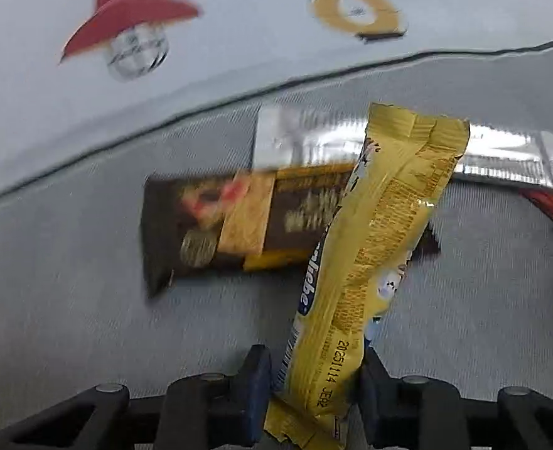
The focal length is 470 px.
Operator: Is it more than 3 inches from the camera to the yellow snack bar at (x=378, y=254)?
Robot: yes
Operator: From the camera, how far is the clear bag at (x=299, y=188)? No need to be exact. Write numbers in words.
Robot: no clear bag visible
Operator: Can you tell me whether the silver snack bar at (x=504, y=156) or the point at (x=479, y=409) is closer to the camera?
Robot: the point at (x=479, y=409)
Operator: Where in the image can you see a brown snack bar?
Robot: (x=228, y=229)
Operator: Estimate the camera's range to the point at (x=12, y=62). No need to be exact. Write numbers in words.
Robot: eight inches
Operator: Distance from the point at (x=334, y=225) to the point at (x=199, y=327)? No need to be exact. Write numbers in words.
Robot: three inches
